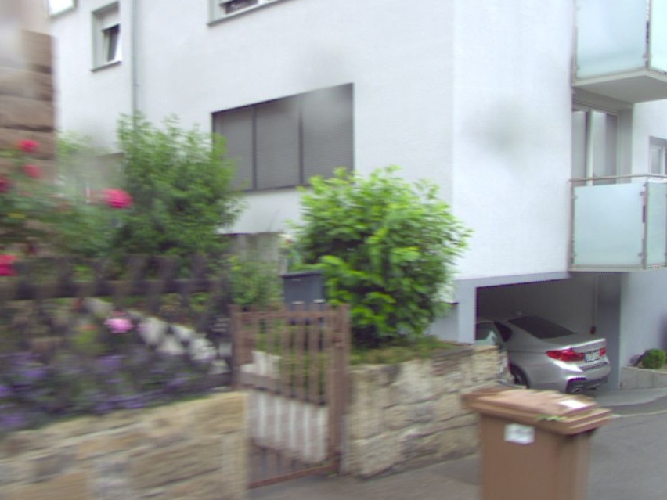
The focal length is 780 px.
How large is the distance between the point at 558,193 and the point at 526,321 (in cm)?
239

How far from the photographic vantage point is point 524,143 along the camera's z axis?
11.8m

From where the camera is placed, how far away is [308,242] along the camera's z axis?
6.40 m

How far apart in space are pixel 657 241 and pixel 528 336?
2.39 metres

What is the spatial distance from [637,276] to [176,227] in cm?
1000

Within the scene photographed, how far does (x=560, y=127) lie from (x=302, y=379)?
8.45 m

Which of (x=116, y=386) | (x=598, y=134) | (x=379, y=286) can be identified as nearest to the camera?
(x=116, y=386)

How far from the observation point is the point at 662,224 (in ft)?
41.3

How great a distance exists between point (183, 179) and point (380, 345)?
2847mm

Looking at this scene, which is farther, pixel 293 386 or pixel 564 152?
pixel 564 152

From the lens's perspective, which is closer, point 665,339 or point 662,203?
point 662,203

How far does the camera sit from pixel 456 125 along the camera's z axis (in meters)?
10.3

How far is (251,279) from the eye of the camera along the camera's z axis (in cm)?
750

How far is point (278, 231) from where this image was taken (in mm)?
7958

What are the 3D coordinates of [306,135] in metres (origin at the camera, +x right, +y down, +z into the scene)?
(-0.45, -1.66, 12.00)

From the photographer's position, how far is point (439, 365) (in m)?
6.20

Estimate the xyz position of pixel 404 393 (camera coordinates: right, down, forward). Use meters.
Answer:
(0.49, 1.01, 5.85)

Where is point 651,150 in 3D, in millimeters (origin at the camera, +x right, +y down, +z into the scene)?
(5550, -1673, 15440)

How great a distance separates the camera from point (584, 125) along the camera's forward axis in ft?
45.2

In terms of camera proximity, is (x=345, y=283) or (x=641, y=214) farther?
(x=641, y=214)

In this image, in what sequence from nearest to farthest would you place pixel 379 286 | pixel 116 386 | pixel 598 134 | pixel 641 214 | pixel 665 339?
pixel 116 386, pixel 379 286, pixel 641 214, pixel 598 134, pixel 665 339

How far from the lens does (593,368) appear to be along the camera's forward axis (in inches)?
527

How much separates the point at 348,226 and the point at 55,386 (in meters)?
3.02
